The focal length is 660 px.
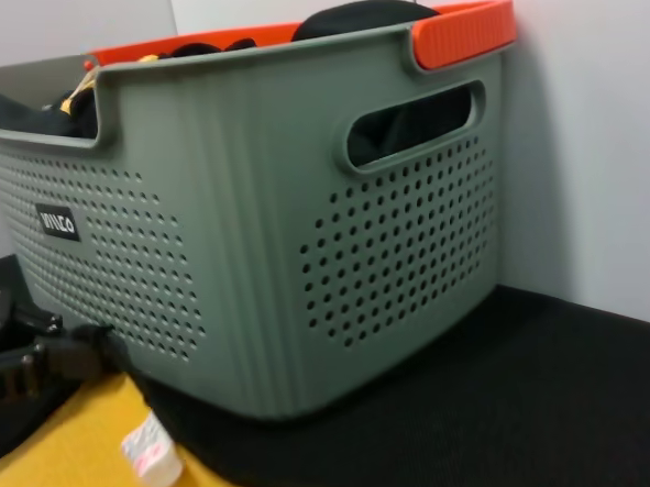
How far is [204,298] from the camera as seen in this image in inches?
14.08

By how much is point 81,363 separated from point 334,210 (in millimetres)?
199

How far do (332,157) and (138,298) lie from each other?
152 mm

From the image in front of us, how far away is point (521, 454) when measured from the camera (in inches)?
13.07

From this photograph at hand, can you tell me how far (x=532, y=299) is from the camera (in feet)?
1.601

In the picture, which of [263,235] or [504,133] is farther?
[504,133]

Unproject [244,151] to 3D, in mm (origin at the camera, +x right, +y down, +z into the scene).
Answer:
(-37, -43, 312)

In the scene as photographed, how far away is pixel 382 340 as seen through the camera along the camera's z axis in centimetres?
40.7

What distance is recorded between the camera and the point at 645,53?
0.389m

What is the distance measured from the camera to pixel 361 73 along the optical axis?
0.337m

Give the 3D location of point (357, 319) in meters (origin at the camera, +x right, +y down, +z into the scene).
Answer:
(0.019, 0.044, 0.388)

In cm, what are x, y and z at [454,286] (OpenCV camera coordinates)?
(8.9, 2.9, 45.4)

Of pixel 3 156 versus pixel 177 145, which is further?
pixel 3 156

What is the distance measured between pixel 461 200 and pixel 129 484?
26.1 centimetres

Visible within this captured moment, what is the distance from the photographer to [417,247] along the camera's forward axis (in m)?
0.411

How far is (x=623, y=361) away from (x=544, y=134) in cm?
15.5

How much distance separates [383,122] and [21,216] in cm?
26.5

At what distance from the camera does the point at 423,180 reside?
39.8cm

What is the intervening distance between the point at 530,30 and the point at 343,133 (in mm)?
176

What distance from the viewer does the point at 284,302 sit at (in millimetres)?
348

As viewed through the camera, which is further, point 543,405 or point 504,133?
point 504,133
